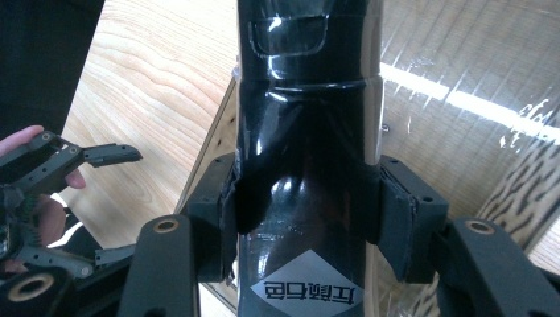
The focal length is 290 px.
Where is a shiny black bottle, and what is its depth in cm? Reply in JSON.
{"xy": [309, 91], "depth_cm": 7.2}
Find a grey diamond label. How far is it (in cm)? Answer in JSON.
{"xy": [305, 288], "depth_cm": 8.1}
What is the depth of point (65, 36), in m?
0.838
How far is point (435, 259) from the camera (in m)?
0.072
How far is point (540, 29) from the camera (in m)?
0.161
